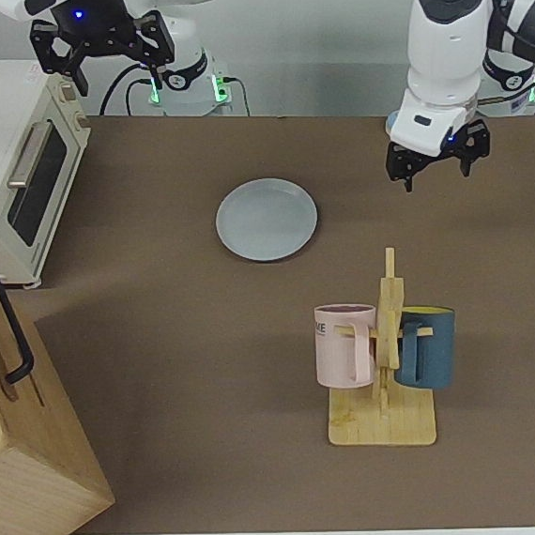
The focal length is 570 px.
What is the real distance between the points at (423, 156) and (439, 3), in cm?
25.9
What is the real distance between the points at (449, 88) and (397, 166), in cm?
17.6
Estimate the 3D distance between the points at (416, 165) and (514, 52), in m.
0.220
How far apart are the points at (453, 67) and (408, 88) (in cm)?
8.4
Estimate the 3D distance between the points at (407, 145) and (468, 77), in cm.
10.9
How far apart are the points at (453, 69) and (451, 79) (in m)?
0.015
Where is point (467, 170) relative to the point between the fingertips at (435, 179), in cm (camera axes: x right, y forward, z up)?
4.8, -1.8, 1.3
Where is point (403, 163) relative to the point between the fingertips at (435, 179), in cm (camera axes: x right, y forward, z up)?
-5.4, -4.4, 2.1
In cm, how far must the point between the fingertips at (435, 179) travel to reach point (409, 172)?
7.3
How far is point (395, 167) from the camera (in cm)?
82.5
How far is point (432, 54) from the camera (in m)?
0.633
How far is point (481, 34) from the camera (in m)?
0.633
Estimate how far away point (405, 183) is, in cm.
87.8
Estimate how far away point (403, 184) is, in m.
0.877
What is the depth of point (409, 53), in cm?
66.5
